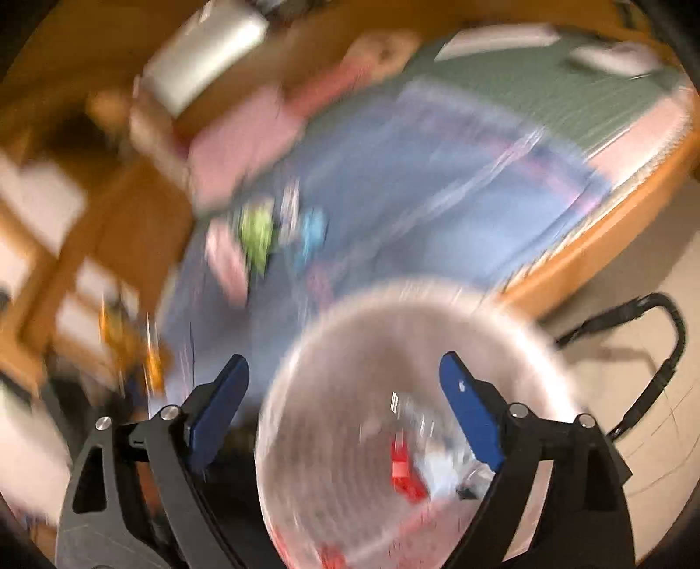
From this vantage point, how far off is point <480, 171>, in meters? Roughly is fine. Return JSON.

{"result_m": 0.31}

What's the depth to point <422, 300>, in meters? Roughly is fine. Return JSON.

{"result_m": 0.18}

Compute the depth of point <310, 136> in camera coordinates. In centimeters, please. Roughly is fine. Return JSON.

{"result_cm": 79}

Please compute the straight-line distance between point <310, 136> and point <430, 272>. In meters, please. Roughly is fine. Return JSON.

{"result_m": 0.73}

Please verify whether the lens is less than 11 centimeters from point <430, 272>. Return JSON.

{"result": false}

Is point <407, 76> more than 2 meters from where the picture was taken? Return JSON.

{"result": false}

